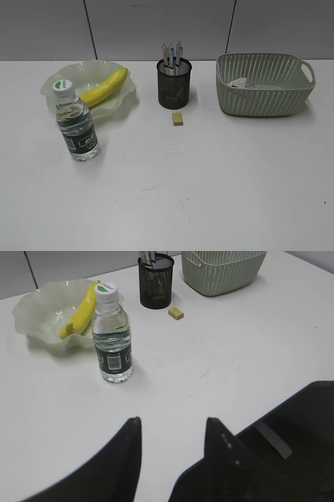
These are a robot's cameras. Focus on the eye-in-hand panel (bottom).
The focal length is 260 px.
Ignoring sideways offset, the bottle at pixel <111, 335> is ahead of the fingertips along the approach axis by 267 mm.
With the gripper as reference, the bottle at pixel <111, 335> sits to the left.
